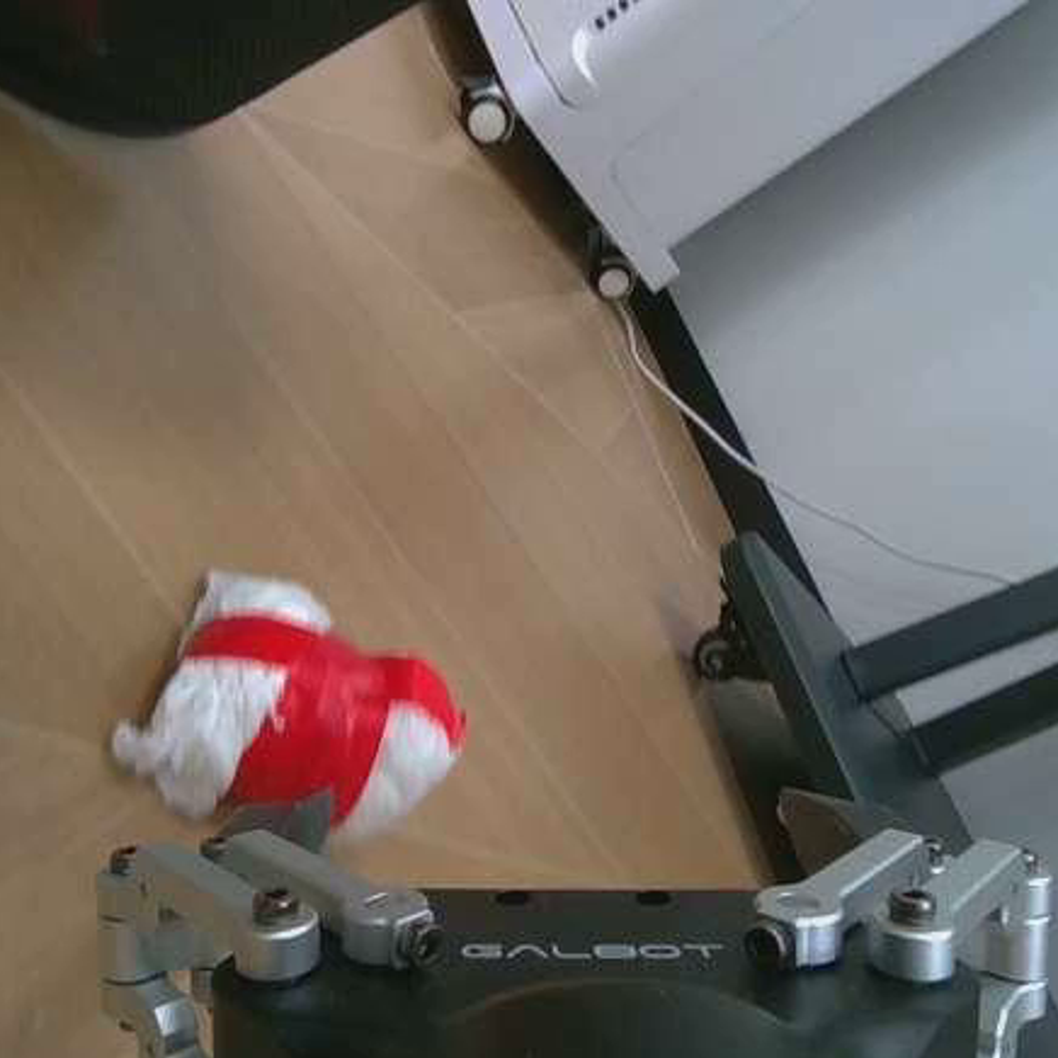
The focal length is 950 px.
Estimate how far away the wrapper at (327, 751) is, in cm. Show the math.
Physical size: about 7.8 cm
Edge pixels: (174, 661), (417, 805)
Size in the image = sqrt((417 - 174)^2 + (805 - 661)^2) = 282 px
Depth = focal length * physical size / size in the image = 950 * 7.8 / 282 = 26.3 cm
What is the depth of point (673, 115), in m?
1.02
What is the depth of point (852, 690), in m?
0.72
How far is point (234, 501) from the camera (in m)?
0.34
